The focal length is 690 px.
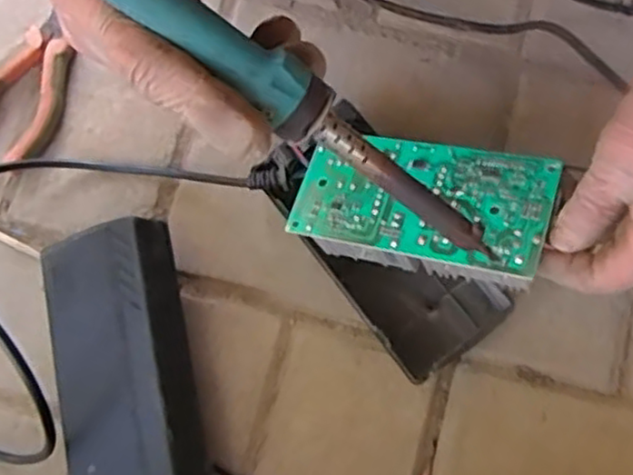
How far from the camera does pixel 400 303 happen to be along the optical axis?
1.377 ft

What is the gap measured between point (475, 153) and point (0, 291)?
0.304 m

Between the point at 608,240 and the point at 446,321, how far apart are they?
0.419ft

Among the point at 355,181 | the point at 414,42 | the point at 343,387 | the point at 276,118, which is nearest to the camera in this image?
the point at 276,118

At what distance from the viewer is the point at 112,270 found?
399mm

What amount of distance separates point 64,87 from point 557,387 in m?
0.366

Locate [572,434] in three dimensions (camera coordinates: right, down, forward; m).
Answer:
(0.152, 0.117, 0.398)

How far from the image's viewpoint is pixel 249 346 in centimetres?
42.9

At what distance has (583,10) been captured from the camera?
1.519ft

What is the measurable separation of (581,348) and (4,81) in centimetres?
40.1

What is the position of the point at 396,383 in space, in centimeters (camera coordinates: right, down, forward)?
(4.9, 8.9, 41.6)

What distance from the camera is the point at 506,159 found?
1.147 feet

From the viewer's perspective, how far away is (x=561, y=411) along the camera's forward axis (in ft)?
1.321

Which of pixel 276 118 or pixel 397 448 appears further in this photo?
pixel 397 448

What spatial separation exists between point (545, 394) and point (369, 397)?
0.106 metres

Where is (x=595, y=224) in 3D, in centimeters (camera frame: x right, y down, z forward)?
(12.8, -0.6, 31.0)

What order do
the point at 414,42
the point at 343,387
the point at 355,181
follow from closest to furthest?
the point at 355,181
the point at 343,387
the point at 414,42

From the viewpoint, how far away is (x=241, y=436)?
1.374 feet

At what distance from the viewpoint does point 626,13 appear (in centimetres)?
45.3

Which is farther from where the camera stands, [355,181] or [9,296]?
[9,296]

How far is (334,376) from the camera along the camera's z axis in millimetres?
422

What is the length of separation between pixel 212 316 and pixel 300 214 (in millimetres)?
100

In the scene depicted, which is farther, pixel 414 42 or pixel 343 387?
pixel 414 42
